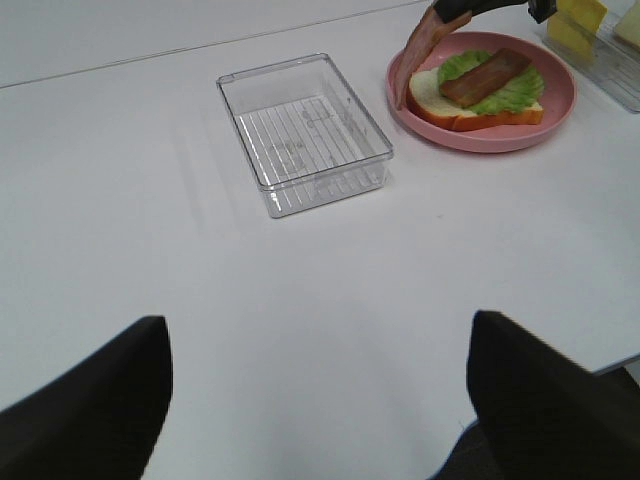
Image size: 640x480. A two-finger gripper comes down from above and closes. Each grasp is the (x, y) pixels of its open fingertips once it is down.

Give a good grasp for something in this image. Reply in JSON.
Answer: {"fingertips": [[325, 112], [367, 104]]}

